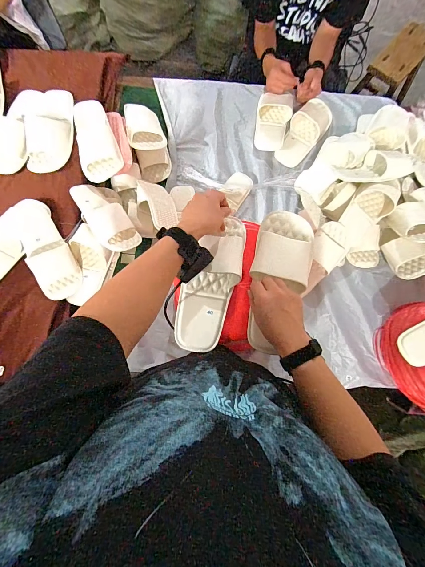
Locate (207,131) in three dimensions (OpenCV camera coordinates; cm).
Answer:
(-1.5, -50.2, 91.2)

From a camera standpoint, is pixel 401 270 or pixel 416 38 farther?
pixel 416 38

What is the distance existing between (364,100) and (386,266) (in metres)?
0.642

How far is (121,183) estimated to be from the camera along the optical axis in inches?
32.54

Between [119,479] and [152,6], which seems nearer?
[119,479]

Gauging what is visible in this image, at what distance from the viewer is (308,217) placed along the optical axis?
2.495 feet

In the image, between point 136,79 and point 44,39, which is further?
point 44,39

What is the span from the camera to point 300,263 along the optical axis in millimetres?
523

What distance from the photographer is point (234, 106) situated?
3.093ft

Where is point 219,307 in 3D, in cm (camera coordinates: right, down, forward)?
(1.4, 4.5, 52.3)

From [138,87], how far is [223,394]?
104.2 centimetres

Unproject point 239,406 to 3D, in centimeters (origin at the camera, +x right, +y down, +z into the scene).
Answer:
(3.0, 13.4, 30.3)

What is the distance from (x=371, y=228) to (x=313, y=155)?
0.324 meters

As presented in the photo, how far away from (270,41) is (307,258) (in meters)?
1.077

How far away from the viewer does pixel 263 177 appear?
88.1 cm

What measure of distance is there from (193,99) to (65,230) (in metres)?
0.633

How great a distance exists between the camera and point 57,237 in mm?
704

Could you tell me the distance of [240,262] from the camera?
0.518m

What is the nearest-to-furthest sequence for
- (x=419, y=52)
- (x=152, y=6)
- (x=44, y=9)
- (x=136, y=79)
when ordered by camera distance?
(x=136, y=79) → (x=44, y=9) → (x=419, y=52) → (x=152, y=6)

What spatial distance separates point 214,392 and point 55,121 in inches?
33.79

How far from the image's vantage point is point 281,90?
0.933m

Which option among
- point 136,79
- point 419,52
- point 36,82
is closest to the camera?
point 36,82

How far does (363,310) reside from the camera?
0.798 meters
